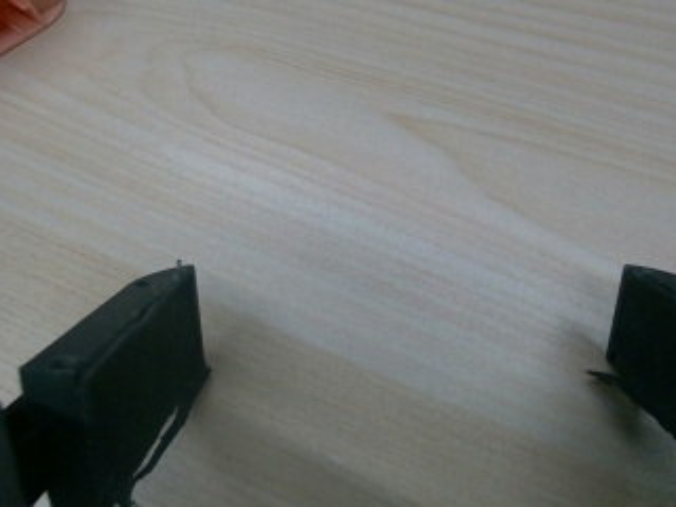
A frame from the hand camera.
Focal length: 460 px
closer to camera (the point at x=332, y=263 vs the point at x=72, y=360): point at x=72, y=360
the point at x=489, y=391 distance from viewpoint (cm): 9
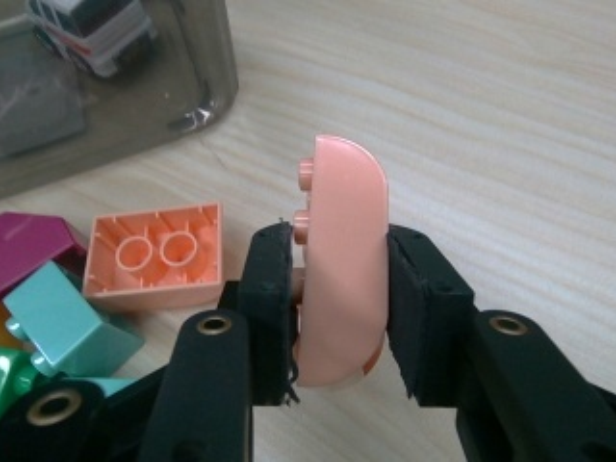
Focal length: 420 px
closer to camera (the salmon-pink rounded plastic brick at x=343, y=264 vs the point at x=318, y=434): salmon-pink rounded plastic brick at x=343, y=264
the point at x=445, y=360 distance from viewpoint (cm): 8
